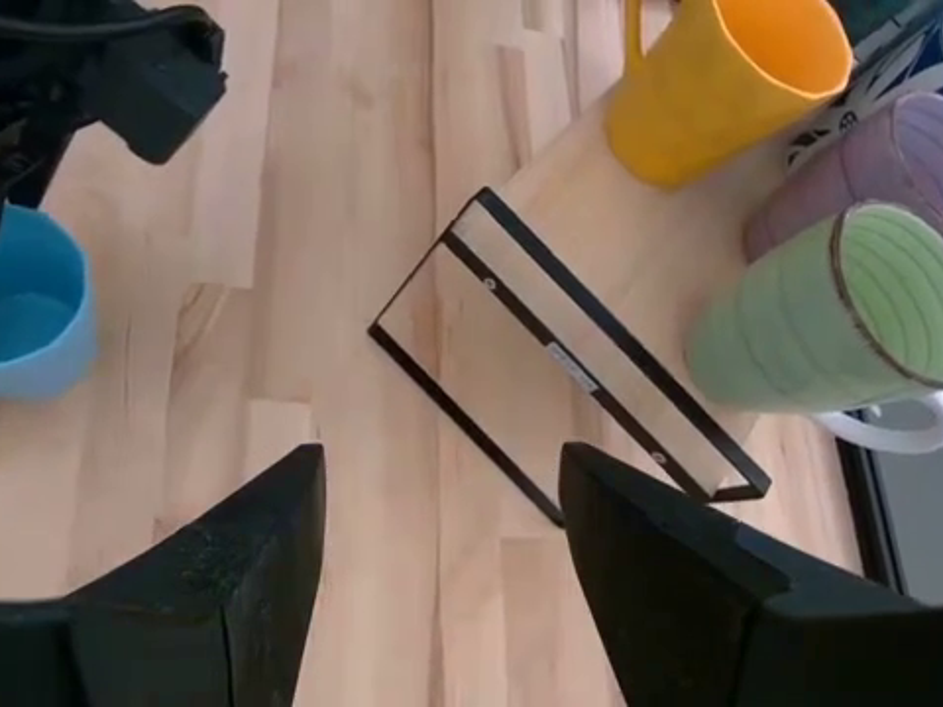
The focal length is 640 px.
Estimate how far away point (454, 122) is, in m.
0.55
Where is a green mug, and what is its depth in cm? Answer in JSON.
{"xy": [847, 330], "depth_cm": 26.3}
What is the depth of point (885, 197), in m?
0.31
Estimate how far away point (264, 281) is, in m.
0.45
